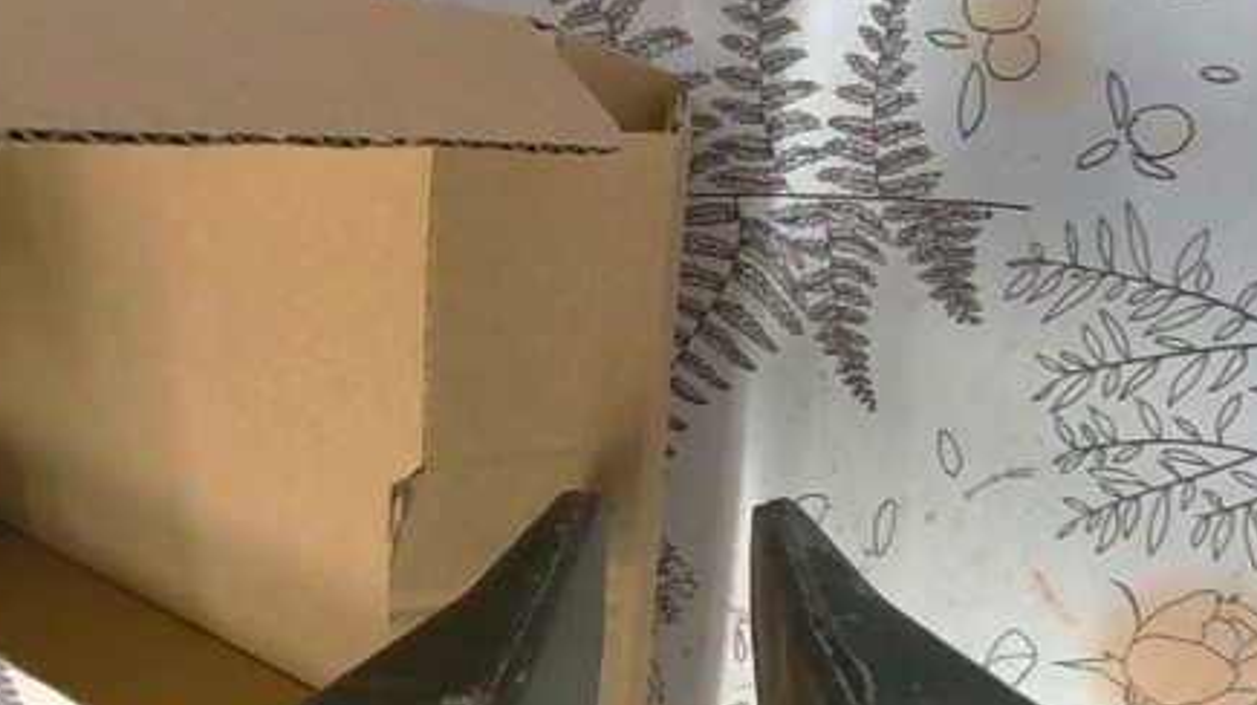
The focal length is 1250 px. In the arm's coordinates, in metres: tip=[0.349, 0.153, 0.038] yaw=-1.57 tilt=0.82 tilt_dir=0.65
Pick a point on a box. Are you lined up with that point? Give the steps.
Box: pixel (290, 200)
Spot straight below the gripper: (808, 450)
Error right in the image ≈ -0.099 m
Error up in the image ≈ 0.029 m
Image right, in the arm's axes = (cos(yaw), sin(yaw)) = (cos(-1.57), sin(-1.57)) = (0.001, -1.000)
Image up, in the arm's axes = (-sin(yaw), cos(yaw)) = (1.000, 0.001)
Move = error right × image right + error up × image up = -0.099 × (0.001, -1.000) + 0.029 × (1.000, 0.001) = (0.029, 0.099) m
Target = tip + move = (0.349, 0.153) + (0.029, 0.099) = (0.378, 0.252) m
Length of the move = √(0.029² + 0.099²) = 0.103 m
Lined up (within 0.02 m)? 0.103 ≥ 0.02, so no
